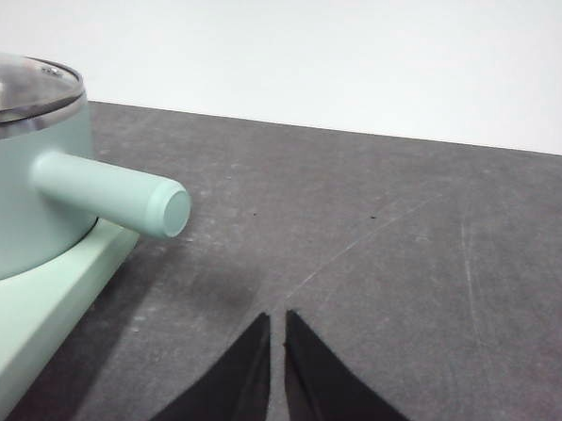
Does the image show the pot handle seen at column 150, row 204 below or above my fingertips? Above
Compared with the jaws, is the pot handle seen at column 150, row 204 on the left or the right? left
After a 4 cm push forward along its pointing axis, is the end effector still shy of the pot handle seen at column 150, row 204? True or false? True
